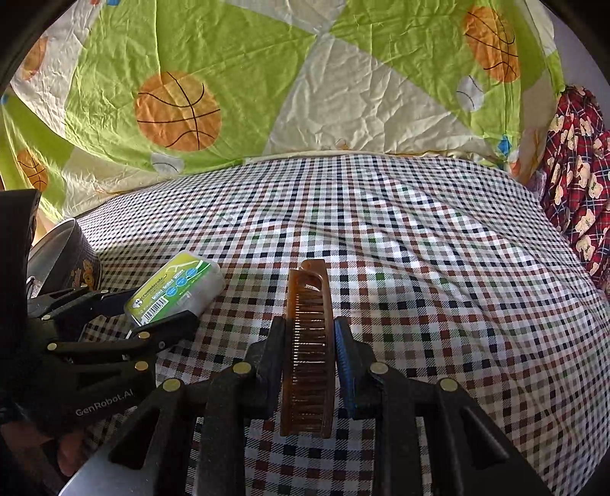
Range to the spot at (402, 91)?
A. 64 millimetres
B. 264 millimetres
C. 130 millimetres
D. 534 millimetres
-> B.
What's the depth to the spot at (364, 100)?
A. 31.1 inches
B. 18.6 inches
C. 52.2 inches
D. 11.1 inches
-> D.
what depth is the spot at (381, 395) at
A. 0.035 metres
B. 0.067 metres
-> B.
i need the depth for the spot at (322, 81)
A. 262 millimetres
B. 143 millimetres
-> A.
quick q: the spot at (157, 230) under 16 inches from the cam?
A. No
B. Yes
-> B.
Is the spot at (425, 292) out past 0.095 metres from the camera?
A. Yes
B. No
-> A.
